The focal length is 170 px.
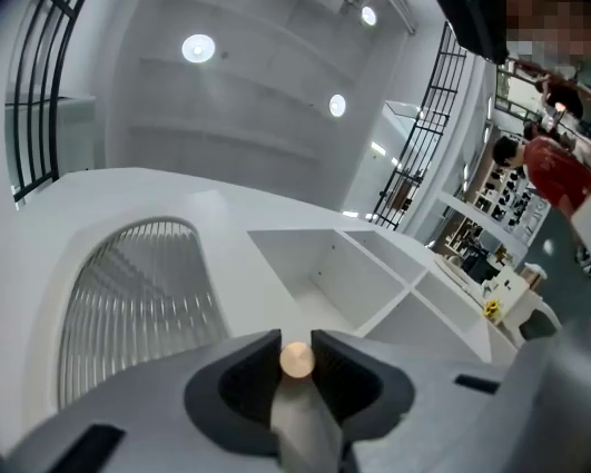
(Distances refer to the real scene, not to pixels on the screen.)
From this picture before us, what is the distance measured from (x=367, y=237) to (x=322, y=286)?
336mm

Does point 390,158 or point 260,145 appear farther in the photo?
point 390,158

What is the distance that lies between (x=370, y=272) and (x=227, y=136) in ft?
15.408

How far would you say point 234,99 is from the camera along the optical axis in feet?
10.994

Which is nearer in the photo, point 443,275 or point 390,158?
point 443,275

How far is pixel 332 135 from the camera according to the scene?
4.822 metres

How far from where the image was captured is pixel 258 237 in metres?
0.427

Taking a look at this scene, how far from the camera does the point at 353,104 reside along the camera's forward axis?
423.5cm

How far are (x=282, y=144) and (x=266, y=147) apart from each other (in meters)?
0.463

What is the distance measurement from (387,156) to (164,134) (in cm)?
692.1

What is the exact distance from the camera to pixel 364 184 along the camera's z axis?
5.770 m

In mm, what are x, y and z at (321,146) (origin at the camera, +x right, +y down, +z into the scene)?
(791, -2853, 4949)

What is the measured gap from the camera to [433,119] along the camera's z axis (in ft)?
10.916

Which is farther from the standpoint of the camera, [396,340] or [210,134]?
[210,134]

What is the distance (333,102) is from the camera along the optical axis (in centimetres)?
370.9

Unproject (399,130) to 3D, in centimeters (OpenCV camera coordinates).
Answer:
(371.4, -391.1, 501.2)

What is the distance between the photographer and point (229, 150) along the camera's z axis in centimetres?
404.6
